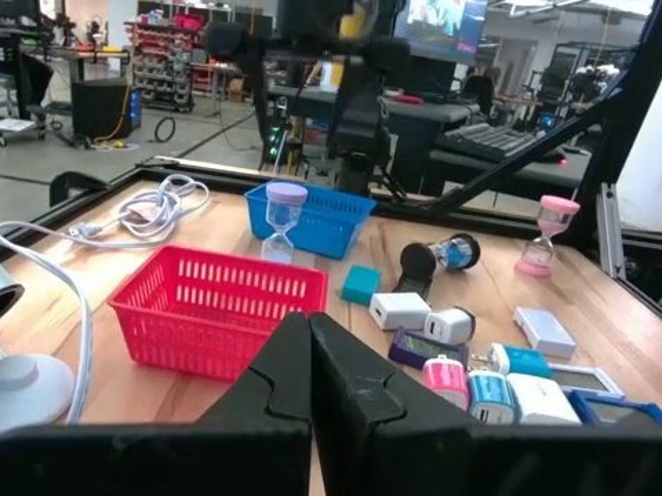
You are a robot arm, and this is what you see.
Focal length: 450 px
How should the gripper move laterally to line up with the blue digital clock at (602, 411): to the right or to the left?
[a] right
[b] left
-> [a] right
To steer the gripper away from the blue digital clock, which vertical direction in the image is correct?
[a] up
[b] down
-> [a] up
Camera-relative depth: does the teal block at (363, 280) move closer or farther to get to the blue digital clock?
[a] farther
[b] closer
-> [b] closer
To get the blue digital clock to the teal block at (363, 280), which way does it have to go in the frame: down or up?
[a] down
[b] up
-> [b] up
